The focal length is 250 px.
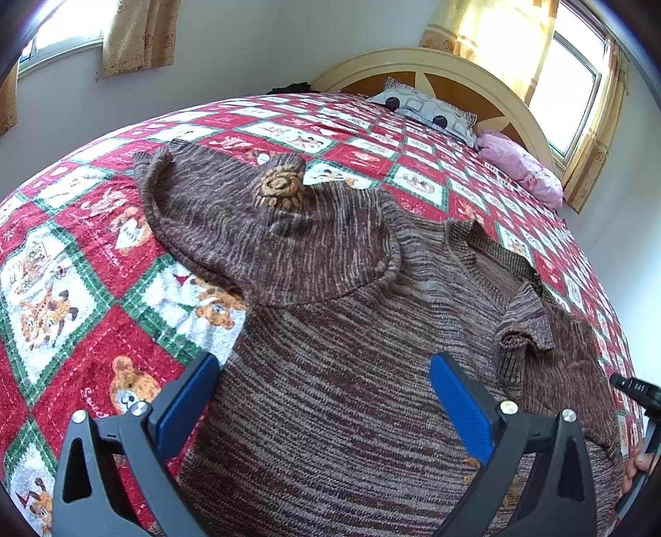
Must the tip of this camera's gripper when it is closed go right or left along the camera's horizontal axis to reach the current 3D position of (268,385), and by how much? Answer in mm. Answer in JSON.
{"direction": "left", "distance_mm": 25}

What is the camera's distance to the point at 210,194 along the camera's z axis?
18.6 cm

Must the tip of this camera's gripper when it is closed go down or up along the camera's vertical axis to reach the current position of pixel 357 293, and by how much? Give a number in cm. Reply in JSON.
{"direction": "up", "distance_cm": 2.8}

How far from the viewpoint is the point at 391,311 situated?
15.7 cm

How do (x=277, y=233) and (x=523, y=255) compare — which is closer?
(x=277, y=233)

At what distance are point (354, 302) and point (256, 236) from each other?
8.0 centimetres

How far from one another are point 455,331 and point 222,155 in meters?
0.29

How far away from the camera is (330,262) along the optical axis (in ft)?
0.57

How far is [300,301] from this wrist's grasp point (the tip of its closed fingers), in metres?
0.03

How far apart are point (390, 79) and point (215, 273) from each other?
1690mm

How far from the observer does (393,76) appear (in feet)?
3.77

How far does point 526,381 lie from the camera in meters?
0.13

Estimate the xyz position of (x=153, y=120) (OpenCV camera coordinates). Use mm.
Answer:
(-336, -320, 338)

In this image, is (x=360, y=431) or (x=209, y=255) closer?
(x=360, y=431)

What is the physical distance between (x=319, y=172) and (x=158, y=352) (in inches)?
10.03

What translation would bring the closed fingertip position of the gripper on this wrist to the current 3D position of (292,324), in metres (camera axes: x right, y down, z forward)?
(-0.016, -0.012, 0.002)

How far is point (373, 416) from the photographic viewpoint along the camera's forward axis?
108mm

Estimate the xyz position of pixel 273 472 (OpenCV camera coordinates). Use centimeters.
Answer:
(-2.0, 7.8, 8.1)

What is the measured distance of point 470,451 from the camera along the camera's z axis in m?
0.06

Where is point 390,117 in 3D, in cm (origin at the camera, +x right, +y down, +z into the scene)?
(28.5, -69.5, 88.2)

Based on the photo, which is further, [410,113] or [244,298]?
[410,113]

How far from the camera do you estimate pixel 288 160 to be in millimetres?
218

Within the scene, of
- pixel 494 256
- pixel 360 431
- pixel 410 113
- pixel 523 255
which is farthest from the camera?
pixel 410 113

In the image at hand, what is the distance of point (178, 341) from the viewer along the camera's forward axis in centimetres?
11.0

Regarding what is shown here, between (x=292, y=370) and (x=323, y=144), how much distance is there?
350mm

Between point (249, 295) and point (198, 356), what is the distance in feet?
0.14

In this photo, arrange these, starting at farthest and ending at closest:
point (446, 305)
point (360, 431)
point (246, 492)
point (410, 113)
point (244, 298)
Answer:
point (410, 113) → point (446, 305) → point (244, 298) → point (360, 431) → point (246, 492)
